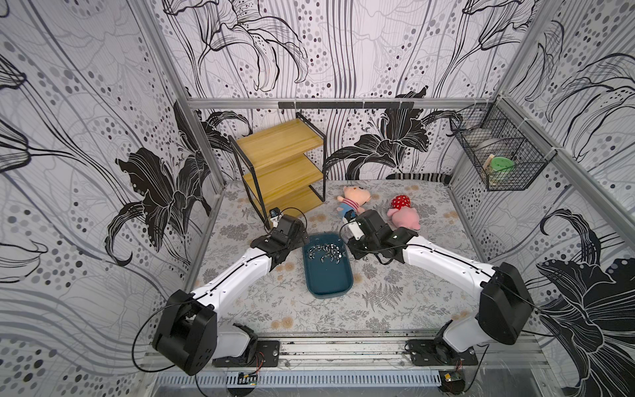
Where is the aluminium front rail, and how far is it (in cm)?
(307, 352), 76.8 cm
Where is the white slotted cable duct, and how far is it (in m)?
(209, 378), 0.719 m
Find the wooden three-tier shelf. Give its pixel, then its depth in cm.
(283, 165), 107.1 cm
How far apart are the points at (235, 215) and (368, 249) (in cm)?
66.7
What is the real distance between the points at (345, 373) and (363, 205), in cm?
63.8
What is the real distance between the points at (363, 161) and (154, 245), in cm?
91.9
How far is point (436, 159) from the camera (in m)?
1.182
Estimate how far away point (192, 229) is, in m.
1.020
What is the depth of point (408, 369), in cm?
72.5
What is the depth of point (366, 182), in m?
1.233
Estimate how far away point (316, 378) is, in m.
0.714
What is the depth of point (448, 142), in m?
1.108
